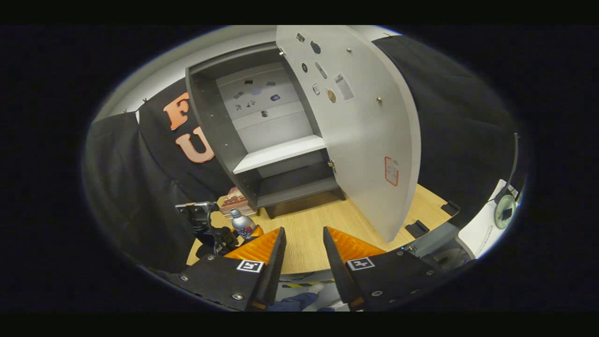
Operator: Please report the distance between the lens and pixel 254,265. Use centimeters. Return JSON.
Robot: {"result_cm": 6.6}
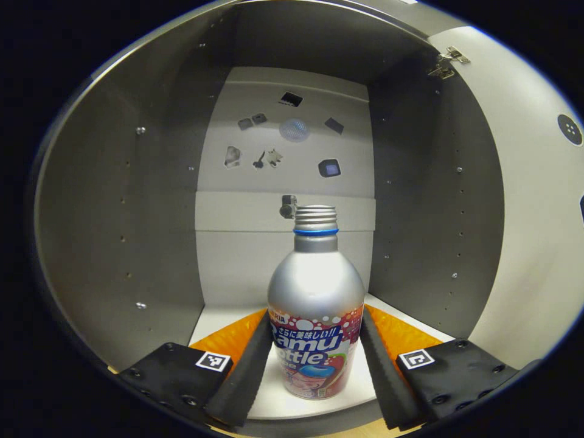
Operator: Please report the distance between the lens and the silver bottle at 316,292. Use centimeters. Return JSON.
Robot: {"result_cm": 9.5}
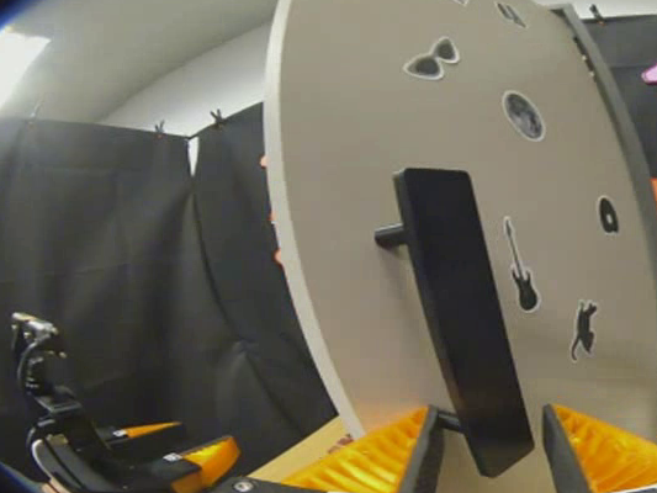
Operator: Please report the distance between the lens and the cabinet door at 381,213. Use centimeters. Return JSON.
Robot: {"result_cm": 13.3}
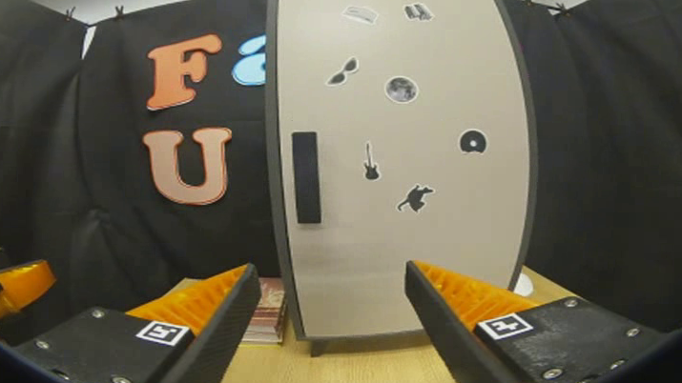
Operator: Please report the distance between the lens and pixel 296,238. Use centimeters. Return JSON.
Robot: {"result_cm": 44.7}
